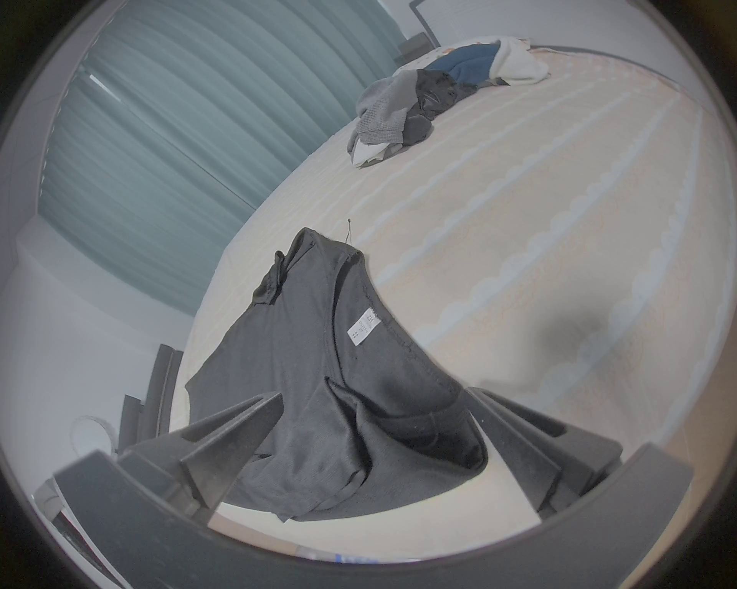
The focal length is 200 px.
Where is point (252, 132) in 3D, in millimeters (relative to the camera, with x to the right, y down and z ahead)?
(-788, -1100, 992)

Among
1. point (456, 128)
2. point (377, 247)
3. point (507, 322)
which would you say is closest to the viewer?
point (507, 322)

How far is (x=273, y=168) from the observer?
1.215m

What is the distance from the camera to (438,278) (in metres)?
0.158

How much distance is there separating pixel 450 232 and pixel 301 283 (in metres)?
0.204

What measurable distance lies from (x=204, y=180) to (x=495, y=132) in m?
1.771

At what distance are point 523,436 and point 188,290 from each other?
2.627 meters

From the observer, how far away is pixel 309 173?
68.9 centimetres

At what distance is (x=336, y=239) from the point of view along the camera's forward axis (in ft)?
0.930

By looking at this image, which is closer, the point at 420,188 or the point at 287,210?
the point at 420,188

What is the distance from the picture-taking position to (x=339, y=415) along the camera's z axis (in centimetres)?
13.9

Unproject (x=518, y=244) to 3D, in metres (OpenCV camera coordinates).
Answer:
(0.115, -0.038, 0.127)

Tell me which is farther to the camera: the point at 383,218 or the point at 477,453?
the point at 383,218

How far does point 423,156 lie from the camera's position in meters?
0.262

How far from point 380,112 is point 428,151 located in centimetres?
11.4

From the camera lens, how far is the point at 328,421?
0.142m

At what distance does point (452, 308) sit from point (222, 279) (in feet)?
2.993

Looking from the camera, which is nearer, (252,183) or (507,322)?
(507,322)

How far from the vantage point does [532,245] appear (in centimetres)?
12.0

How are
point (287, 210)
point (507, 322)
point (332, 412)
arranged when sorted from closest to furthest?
point (507, 322)
point (332, 412)
point (287, 210)

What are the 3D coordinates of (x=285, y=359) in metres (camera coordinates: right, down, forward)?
(-0.100, 0.078, 0.222)

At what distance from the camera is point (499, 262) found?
13.2 centimetres

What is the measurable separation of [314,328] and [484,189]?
23.2 centimetres
